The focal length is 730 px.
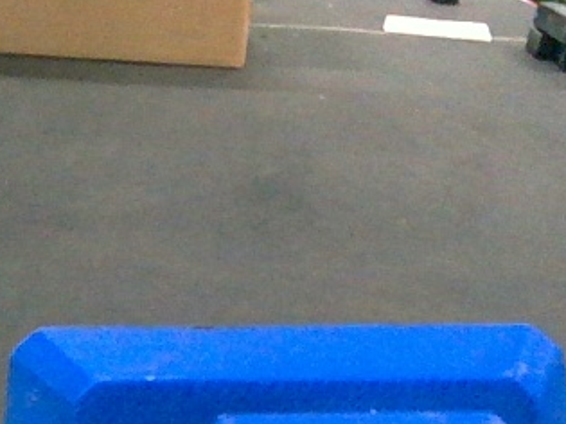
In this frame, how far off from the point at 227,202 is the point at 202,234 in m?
0.08

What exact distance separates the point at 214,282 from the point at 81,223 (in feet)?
0.53

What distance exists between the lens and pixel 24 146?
32.91 inches

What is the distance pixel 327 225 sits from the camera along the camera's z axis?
2.340 ft

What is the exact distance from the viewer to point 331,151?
90.0cm

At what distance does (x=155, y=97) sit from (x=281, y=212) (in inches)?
15.44

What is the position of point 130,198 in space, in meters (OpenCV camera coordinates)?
(-0.155, -0.014, 0.732)

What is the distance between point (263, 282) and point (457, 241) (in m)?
0.21

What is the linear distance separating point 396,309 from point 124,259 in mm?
230

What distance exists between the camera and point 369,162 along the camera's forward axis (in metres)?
0.88

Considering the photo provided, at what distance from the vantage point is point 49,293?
55.8 cm

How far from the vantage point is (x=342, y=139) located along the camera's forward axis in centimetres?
94.4

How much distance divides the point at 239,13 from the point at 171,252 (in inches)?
24.71

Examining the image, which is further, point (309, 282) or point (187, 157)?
point (187, 157)

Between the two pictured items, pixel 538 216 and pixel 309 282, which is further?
pixel 538 216

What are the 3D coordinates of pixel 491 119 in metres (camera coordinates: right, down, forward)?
(0.284, -0.125, 1.066)

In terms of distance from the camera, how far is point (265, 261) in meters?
0.64

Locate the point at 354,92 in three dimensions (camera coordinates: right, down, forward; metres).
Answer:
(0.105, -0.178, 1.141)

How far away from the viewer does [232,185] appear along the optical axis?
0.78m

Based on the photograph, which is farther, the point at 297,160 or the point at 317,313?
the point at 297,160

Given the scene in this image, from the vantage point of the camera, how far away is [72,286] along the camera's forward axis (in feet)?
1.87
